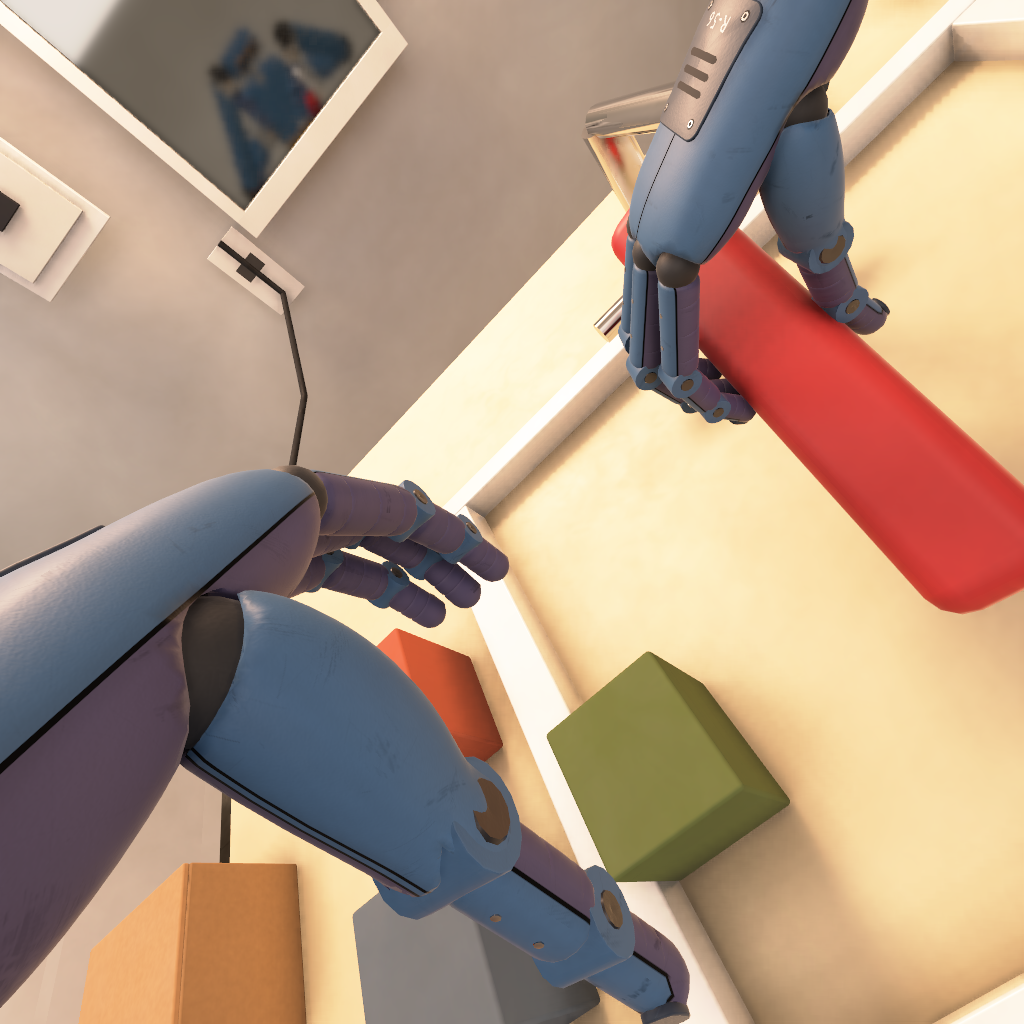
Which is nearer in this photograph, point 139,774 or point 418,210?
point 139,774

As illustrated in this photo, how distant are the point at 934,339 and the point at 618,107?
25.2 centimetres

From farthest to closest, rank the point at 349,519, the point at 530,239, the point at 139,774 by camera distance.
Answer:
1. the point at 530,239
2. the point at 349,519
3. the point at 139,774

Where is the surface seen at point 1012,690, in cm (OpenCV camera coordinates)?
(24.0, 8.5, 25.8)

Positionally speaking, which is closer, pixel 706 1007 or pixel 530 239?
pixel 706 1007

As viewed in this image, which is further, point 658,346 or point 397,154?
point 397,154

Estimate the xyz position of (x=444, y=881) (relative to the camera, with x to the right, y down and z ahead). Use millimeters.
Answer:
(-11, 63, 92)

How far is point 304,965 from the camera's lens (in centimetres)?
44.7

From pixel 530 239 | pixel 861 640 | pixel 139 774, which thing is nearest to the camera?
pixel 139 774

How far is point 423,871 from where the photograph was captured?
89mm

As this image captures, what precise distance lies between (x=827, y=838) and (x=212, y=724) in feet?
1.04

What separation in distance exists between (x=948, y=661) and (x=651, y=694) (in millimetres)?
153

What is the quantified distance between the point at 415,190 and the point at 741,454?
1357 millimetres

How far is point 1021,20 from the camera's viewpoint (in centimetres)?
38.9

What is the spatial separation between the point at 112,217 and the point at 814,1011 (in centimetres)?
170.1

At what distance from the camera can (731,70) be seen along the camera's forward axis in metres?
0.18

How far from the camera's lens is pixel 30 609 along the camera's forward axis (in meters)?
0.06

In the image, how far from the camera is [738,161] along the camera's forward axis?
0.615ft

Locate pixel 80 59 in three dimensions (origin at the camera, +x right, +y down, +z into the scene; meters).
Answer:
(-0.814, -0.854, 1.016)

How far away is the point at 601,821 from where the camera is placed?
27.1 centimetres

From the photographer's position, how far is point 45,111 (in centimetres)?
109.7

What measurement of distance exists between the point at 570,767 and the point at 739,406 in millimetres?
213

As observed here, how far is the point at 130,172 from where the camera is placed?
119.7 cm
